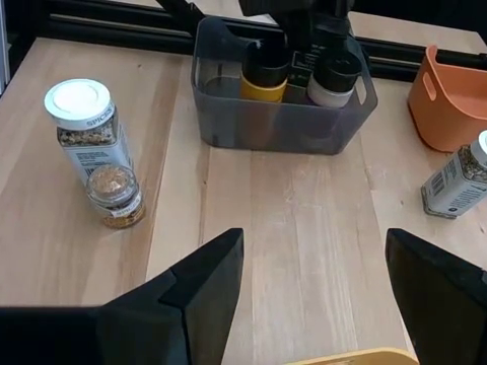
tool tip to the grey bin seen at column 261, row 128 (centimetres): 25.9
